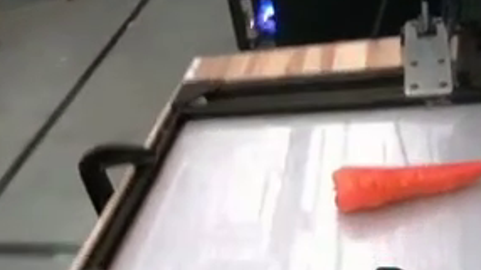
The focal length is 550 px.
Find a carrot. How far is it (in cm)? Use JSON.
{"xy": [372, 186], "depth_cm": 50.3}
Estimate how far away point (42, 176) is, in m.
2.42
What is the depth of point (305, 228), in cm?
52.5
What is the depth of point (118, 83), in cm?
296.7
